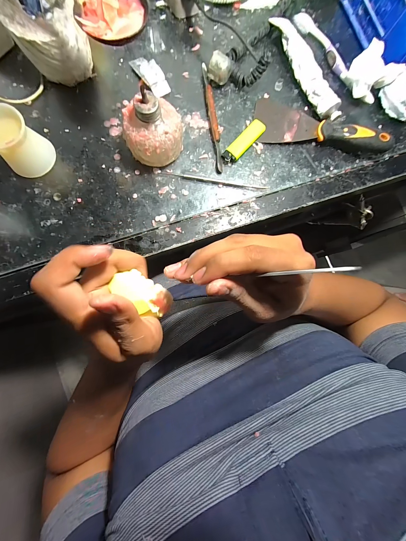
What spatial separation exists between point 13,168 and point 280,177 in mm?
368

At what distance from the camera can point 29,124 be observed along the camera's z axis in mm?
287

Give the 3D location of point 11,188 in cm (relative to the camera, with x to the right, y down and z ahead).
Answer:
(-26.0, -11.2, 28.2)

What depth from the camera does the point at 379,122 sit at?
0.333 metres

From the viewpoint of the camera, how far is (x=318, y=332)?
0.249 meters

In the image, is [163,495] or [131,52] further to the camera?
[131,52]

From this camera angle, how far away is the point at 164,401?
23.9 centimetres

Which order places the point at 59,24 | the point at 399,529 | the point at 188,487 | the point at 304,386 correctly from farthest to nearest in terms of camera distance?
the point at 59,24, the point at 304,386, the point at 188,487, the point at 399,529

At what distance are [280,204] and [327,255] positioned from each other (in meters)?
0.635

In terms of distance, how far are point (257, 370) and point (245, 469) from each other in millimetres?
81

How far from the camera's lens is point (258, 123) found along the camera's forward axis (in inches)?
12.01

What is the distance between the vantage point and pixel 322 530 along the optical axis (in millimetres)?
128

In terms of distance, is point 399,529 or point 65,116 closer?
point 399,529

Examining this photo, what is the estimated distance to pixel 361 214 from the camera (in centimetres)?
42.1

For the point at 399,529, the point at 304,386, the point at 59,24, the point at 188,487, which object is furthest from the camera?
the point at 59,24

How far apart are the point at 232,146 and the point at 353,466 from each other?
14.25 inches

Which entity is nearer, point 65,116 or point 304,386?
point 304,386

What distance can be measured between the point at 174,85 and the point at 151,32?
8.8cm

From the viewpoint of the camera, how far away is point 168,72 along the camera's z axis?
1.034 feet

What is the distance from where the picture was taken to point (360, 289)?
305mm

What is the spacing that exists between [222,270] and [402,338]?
275 mm

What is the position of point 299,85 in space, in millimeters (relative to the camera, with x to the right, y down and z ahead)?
(152, -290, 325)

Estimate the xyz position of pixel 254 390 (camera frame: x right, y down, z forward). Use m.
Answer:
(0.052, 0.122, 0.211)
